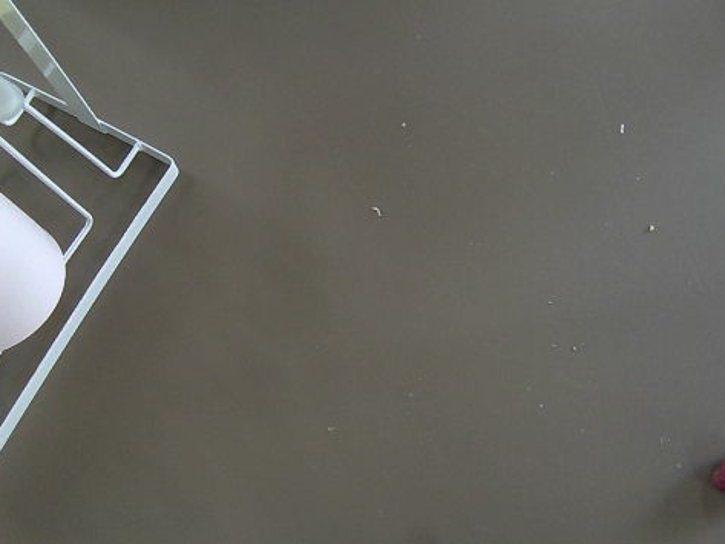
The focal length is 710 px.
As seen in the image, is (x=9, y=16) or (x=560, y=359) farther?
(x=560, y=359)

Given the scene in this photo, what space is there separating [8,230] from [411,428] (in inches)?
9.42

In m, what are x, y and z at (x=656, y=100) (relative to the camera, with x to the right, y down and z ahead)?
(0.201, -0.117, 0.483)

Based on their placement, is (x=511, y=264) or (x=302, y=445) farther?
(x=511, y=264)

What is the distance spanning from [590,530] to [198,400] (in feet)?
0.788

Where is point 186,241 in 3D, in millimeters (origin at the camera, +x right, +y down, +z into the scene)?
(-110, -19, 446)

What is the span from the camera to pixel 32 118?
1.524 feet

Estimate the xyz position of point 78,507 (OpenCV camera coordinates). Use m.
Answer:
(-0.159, 0.133, 0.403)

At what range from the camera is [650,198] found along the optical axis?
0.464 meters

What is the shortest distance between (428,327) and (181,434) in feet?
0.521

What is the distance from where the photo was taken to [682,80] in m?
0.488

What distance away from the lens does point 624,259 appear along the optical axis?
45.3cm

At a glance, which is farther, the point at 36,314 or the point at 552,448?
the point at 552,448

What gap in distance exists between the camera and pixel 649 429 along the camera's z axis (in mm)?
425

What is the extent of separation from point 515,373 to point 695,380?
11.1cm

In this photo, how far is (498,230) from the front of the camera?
455 mm

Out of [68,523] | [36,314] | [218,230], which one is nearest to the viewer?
[36,314]

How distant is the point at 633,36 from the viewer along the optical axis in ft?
1.628

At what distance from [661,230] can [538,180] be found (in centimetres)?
8.5

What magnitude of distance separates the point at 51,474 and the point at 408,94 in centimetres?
32.1

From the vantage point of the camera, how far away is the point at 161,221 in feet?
1.473

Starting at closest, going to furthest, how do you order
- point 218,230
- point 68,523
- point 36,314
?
point 36,314 → point 68,523 → point 218,230

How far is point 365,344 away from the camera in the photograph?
43.3 centimetres
